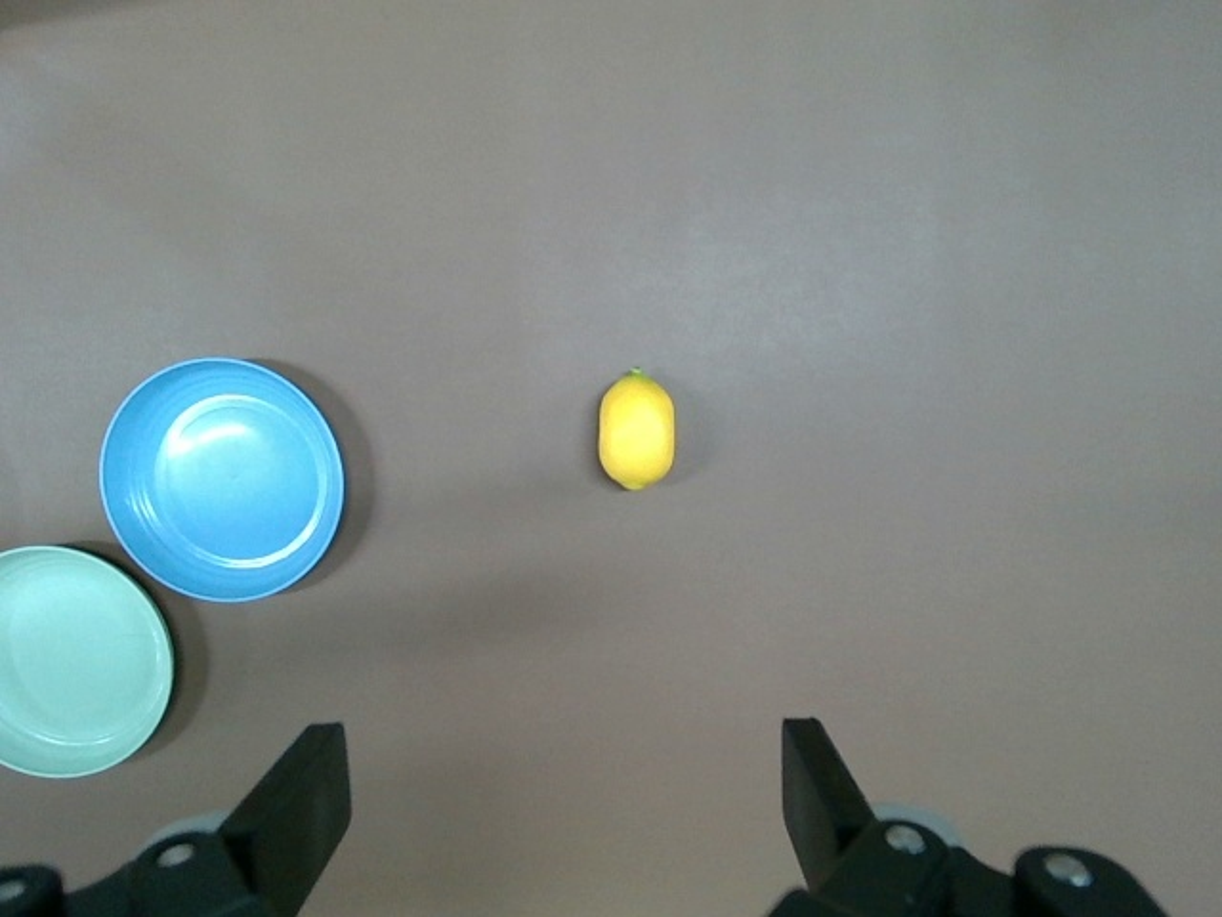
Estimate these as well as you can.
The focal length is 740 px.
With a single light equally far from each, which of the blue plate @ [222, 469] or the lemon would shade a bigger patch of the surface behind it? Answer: The blue plate.
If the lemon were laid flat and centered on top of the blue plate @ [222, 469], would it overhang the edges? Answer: No.
